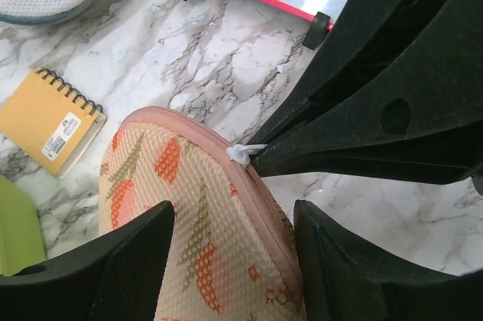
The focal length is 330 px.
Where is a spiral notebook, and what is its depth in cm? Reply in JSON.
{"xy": [48, 119], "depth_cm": 34.1}
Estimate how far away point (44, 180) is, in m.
0.340
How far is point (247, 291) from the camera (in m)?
0.127
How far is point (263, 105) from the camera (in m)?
0.321
